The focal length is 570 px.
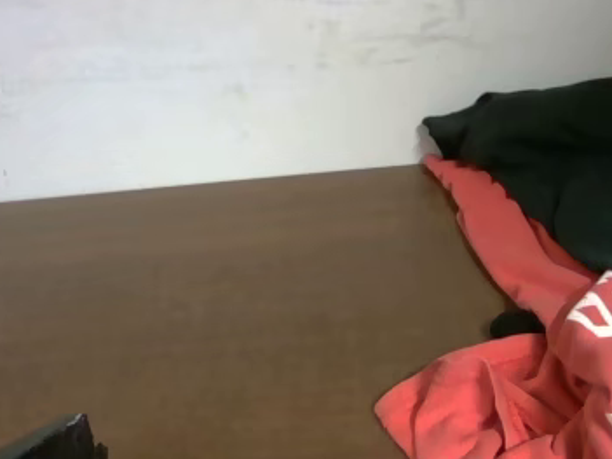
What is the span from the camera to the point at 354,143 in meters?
0.610

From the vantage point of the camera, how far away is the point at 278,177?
2.050 feet

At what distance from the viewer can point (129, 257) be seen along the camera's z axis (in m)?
0.510

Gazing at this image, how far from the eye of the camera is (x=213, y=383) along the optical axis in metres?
0.356

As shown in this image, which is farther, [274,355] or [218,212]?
[218,212]

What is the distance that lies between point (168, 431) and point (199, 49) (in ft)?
1.243

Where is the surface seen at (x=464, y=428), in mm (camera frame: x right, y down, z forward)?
(79, 99, 275)

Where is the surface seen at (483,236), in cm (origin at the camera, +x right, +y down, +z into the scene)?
(14.4, 0.6, 44.6)

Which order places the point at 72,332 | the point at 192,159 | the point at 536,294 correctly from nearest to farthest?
the point at 536,294, the point at 72,332, the point at 192,159

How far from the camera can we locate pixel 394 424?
29.8 cm

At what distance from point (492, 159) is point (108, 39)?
1.266ft

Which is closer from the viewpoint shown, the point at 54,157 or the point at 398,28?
the point at 398,28

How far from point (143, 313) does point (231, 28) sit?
0.289m

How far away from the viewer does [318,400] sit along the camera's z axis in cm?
33.0

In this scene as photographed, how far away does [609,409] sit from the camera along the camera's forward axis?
0.753 feet

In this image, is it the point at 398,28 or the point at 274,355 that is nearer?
the point at 274,355

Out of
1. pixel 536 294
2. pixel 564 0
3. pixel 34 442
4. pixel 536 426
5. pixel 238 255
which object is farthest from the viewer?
pixel 564 0

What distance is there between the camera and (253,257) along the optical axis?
484 mm

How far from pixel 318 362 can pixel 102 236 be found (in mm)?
286

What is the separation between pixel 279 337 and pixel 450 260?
151 millimetres

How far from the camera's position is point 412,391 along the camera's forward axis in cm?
31.0

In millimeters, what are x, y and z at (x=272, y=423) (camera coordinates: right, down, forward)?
(-18, 109, 320)

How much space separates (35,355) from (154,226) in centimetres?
18.1
